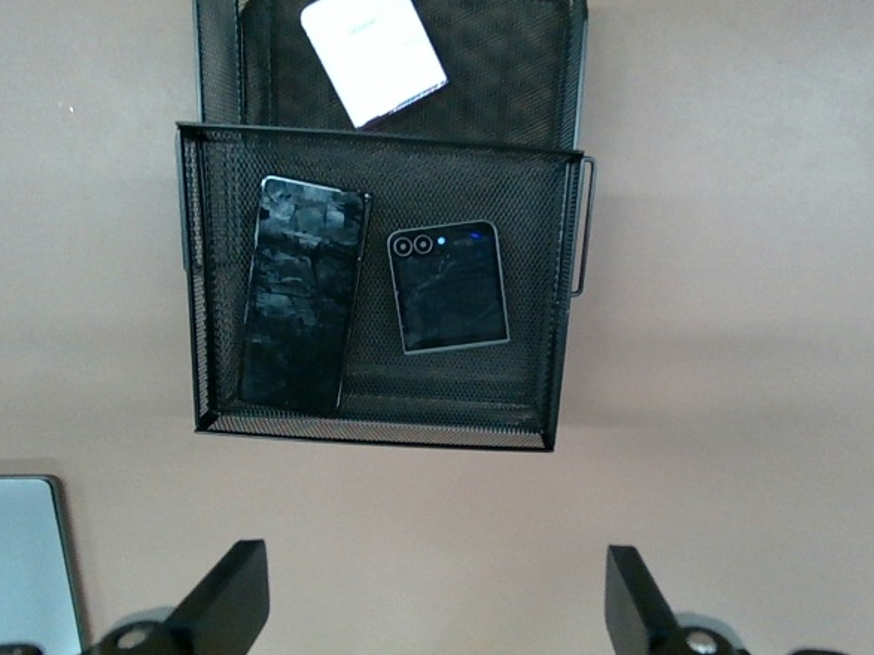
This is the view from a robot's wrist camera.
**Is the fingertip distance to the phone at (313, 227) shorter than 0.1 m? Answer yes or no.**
no

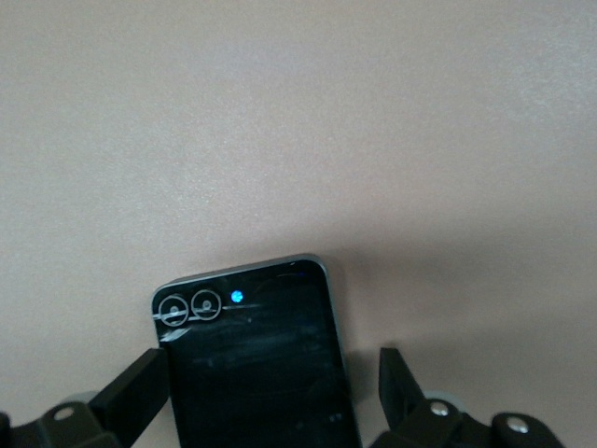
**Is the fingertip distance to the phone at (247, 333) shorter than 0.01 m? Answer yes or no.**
no

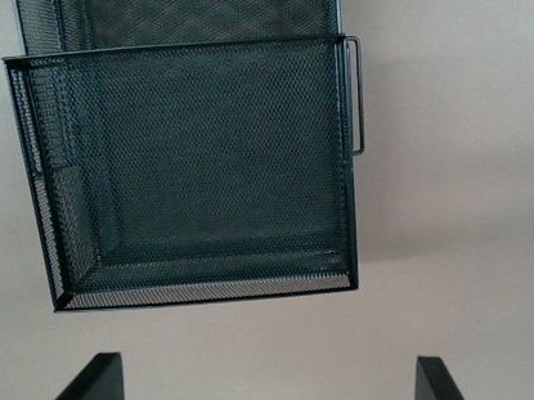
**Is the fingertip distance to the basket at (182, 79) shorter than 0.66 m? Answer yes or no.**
yes

